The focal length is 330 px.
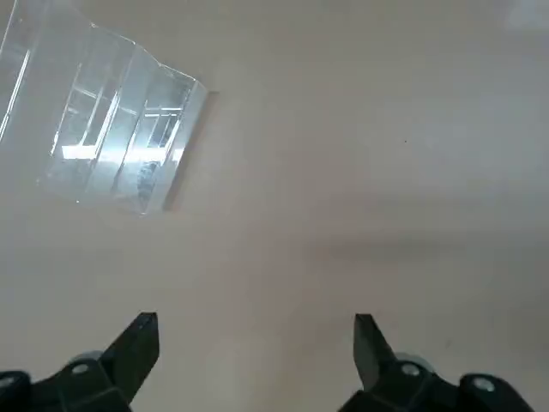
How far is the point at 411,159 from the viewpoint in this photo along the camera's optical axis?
596mm

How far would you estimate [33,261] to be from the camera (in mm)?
632

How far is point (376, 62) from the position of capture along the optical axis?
580 millimetres

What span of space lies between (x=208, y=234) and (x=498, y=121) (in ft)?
1.83

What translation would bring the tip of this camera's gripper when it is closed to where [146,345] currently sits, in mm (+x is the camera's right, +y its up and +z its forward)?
(-44, -3, -24)

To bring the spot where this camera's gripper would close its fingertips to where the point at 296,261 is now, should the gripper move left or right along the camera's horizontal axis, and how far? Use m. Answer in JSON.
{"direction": "right", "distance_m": 0.046}

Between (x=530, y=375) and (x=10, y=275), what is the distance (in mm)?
1015

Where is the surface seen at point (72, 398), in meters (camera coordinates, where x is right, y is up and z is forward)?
(-0.051, -0.047, 0.082)

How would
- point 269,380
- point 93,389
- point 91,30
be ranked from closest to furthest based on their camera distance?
point 93,389 → point 91,30 → point 269,380

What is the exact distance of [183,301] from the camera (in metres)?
0.64

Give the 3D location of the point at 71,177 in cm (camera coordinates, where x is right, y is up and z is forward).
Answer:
(-37.3, 6.1, 60.3)

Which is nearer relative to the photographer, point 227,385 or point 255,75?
point 255,75

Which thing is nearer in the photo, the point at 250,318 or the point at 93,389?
the point at 93,389

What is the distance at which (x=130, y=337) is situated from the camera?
12.6 cm

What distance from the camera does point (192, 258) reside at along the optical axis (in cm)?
62.5

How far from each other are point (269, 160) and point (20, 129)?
0.45 meters

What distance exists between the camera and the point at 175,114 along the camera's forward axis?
591mm

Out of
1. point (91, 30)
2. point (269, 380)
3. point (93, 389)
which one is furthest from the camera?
point (269, 380)

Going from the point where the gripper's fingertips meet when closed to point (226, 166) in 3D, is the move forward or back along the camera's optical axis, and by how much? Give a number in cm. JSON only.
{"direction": "forward", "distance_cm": 44.9}

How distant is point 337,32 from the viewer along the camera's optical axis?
576 millimetres

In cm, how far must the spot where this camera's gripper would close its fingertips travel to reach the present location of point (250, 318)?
50.5

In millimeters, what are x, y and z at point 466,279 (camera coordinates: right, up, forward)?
(355, -128, 616)

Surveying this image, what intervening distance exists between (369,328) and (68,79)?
2.199 ft

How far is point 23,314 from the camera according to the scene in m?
0.64

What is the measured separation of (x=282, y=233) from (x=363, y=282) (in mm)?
178

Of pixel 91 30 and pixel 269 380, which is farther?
pixel 269 380

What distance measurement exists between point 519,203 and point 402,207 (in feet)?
0.69
